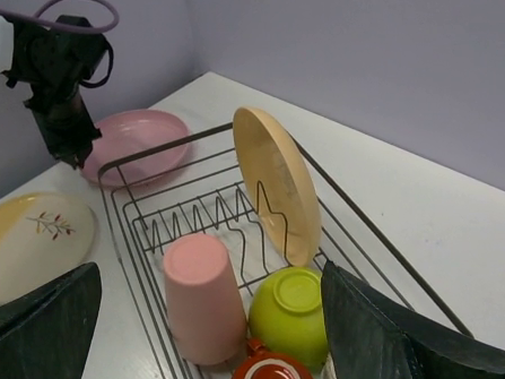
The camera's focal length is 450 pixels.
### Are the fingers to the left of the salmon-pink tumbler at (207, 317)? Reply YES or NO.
NO

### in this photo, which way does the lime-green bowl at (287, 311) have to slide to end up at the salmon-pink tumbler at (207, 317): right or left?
left

